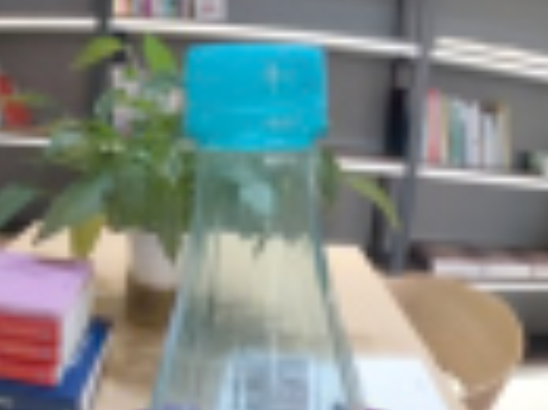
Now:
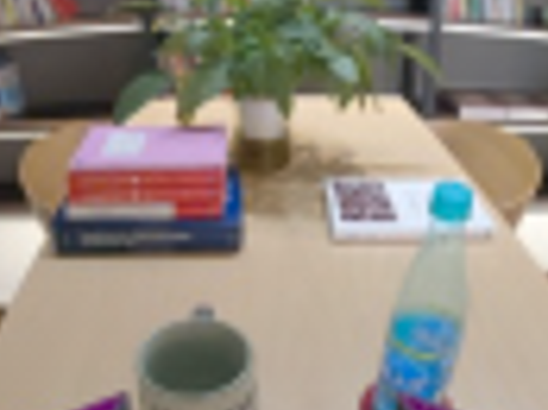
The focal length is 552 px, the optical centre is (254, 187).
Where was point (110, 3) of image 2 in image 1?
[58, 116]
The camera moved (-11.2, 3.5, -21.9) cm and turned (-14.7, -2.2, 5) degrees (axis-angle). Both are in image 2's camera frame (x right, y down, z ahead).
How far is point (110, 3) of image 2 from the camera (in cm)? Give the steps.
Match in image 1: (58, 116)
Lens distortion: too large to triangulate
Depth by eye ≈ 226.8 cm
